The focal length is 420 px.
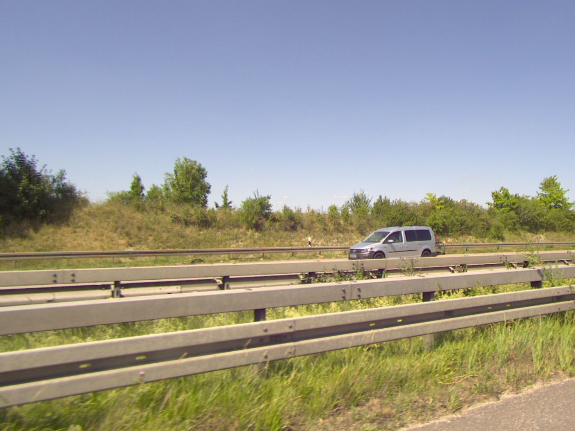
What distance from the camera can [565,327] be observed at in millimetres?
4655

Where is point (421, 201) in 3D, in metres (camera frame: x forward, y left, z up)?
(44.60, -14.58, 1.50)

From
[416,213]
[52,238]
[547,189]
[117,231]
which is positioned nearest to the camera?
[52,238]

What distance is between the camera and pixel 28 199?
24.5 metres

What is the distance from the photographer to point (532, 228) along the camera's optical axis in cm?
5026

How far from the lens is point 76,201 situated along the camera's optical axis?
2786cm

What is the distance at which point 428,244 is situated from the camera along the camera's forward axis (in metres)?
20.6

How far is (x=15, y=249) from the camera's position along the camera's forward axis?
882 inches

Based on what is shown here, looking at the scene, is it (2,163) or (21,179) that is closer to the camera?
(21,179)

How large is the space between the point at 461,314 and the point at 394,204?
125 feet

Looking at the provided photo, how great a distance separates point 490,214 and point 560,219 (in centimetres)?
1204

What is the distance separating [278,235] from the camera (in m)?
33.1

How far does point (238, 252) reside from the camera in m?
27.6

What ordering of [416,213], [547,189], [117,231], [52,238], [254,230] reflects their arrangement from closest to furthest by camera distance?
[52,238], [117,231], [254,230], [416,213], [547,189]

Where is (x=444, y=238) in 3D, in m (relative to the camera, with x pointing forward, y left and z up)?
(21.16, -8.15, -1.14)

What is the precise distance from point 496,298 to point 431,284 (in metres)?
0.87

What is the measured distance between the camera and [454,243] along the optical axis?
842 inches

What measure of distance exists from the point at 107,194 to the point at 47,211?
17.8 ft

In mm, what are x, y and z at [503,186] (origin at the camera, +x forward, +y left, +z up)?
(50353, -26857, 3434)

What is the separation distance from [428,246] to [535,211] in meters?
39.1

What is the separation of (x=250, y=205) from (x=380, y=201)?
14637 mm

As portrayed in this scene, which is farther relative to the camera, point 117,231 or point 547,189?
point 547,189

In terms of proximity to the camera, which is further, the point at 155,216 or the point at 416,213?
the point at 416,213
